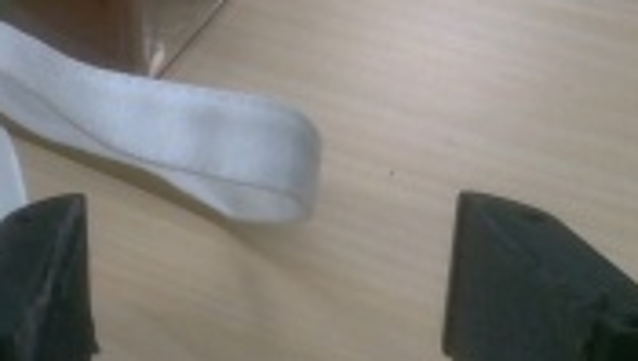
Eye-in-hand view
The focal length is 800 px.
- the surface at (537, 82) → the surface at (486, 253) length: 25.9 centimetres
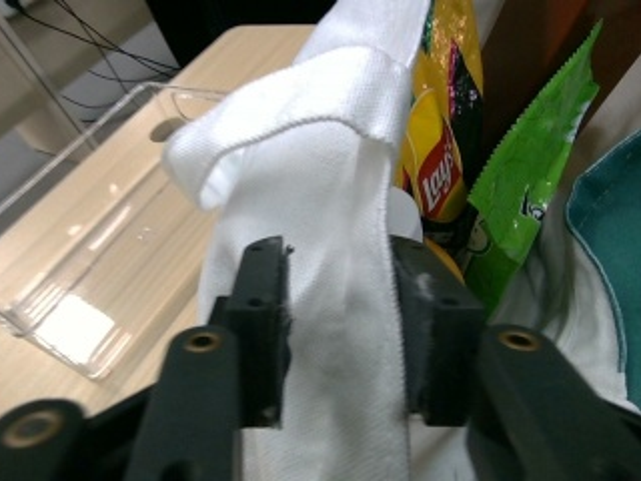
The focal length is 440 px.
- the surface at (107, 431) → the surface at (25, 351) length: 37.1 centimetres
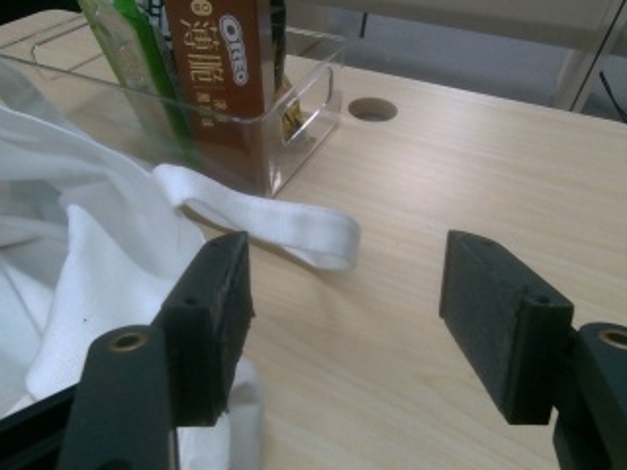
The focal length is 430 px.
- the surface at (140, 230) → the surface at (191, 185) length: 8.0 centimetres
